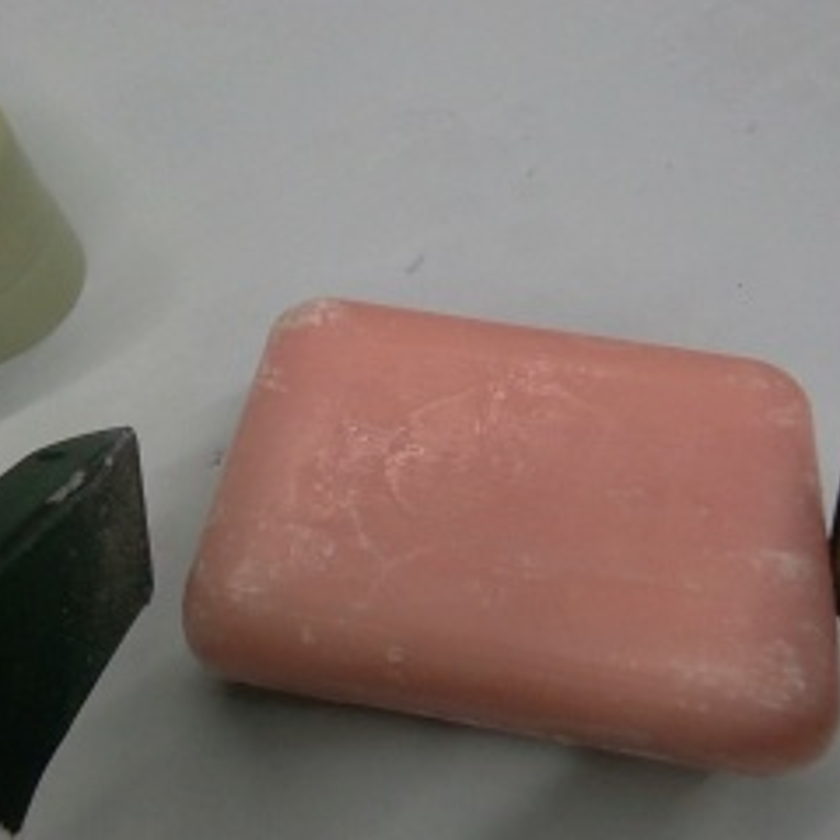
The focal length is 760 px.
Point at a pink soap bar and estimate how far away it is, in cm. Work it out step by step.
Pixel: (516, 547)
Endpoints: (225, 474), (832, 582)
Size in the image = √((832 - 225)² + (582 - 474)²) = 617 px
Actual size ≈ 6.7 cm
Distance from the camera = focal length · actual size / size in the image = 760 · 6.7 / 617 = 8.3 cm
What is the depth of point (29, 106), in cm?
17.1
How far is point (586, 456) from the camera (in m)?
0.085
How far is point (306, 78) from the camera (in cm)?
17.8
